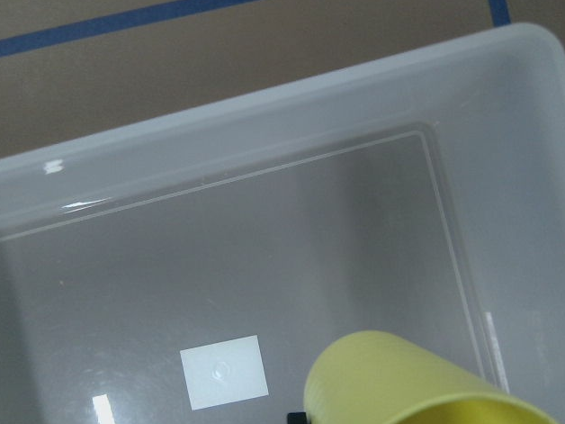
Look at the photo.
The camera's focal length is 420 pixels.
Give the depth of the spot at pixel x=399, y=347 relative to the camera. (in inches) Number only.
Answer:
6.8
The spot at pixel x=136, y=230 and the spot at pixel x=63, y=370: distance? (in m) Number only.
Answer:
0.092
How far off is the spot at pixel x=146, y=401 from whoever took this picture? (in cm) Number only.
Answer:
23.9
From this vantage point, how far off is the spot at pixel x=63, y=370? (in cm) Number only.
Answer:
24.0
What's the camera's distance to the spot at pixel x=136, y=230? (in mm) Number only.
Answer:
240
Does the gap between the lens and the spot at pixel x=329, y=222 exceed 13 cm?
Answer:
yes
